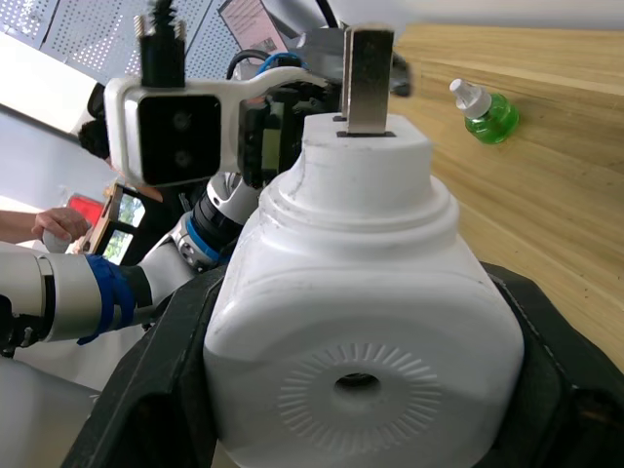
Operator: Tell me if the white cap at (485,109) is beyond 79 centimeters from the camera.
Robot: No.
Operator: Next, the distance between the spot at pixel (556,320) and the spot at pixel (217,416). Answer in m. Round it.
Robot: About 0.06 meters.
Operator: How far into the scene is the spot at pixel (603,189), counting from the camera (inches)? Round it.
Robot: About 12 inches.
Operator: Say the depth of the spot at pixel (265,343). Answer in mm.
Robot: About 61 millimeters.
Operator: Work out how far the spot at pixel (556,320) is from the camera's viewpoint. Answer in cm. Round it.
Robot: About 7 centimeters.
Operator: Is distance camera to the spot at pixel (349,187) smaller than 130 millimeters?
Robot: Yes.
